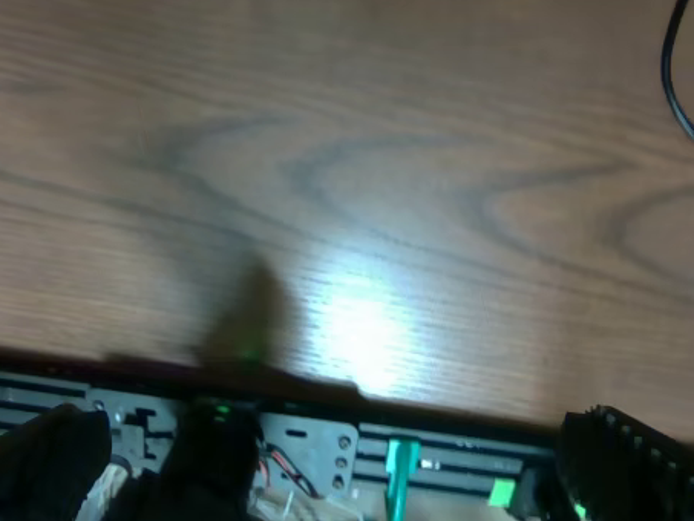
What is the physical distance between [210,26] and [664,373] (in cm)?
38.8

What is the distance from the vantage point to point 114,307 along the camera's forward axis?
359 millimetres

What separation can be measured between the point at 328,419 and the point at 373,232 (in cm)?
13.8

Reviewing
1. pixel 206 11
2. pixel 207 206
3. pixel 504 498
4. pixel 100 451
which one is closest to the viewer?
pixel 100 451

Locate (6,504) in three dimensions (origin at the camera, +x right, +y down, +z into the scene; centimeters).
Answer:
(-4.8, 3.5, 6.9)

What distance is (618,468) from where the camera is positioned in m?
0.08

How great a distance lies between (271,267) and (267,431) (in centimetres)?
11.9

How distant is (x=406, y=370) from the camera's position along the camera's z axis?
14.53 inches

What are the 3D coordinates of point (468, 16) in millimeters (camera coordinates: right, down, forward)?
(70, -141, 286)

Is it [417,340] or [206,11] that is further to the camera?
[417,340]

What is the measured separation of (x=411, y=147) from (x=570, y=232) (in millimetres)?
120

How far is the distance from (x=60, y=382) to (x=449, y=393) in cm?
28.9

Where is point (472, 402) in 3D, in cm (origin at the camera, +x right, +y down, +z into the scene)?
(9.5, 10.7, 37.7)

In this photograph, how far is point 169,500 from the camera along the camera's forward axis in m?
0.30

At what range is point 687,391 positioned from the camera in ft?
1.21

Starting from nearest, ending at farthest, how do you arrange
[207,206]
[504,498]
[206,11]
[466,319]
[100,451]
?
[100,451]
[206,11]
[207,206]
[466,319]
[504,498]

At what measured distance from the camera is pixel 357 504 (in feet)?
1.29

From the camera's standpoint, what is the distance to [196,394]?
361mm

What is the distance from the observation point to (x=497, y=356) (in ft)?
1.19

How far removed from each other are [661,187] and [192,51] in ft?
1.00

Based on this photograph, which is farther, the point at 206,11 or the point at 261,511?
the point at 261,511

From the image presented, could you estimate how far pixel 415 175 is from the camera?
12.57 inches

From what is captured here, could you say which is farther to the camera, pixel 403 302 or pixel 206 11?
pixel 403 302
